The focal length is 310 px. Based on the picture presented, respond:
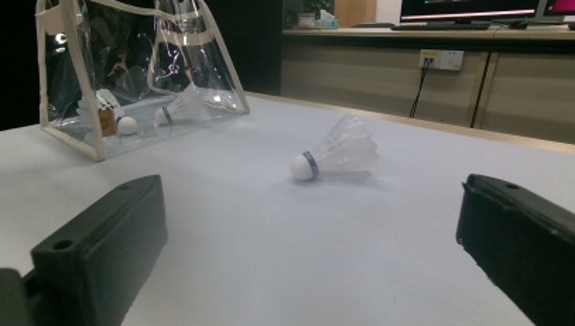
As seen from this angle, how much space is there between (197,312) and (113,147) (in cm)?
28.2

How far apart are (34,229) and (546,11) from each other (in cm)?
186.2

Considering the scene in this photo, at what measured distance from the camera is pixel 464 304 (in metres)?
0.17

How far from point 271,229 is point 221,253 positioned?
0.04 meters

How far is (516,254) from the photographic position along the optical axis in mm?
71

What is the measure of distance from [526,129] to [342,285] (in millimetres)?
1342

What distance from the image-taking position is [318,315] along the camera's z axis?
0.554ft

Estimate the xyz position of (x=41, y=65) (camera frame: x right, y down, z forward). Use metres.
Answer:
(-0.354, -0.141, 0.435)

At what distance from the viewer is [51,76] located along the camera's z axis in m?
0.43

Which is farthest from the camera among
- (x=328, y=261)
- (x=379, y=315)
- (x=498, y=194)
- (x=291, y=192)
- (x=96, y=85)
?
(x=96, y=85)

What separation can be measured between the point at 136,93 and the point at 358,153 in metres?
0.32

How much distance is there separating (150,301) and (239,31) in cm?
110.8

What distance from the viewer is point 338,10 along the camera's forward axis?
2.15 m

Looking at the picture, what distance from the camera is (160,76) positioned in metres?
0.43

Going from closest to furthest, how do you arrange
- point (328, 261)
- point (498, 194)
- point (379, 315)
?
point (498, 194), point (379, 315), point (328, 261)

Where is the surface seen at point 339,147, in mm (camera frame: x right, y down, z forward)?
(50, -15, 298)

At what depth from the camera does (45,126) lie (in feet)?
1.47

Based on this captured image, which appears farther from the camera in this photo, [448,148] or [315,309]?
[448,148]

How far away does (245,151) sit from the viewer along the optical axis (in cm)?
38.0

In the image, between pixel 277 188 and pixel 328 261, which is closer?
pixel 328 261

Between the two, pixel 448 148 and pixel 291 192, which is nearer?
pixel 291 192

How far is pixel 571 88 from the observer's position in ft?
3.50

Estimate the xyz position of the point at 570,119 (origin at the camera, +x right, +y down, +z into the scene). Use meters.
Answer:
(0.998, -0.155, 1.093)
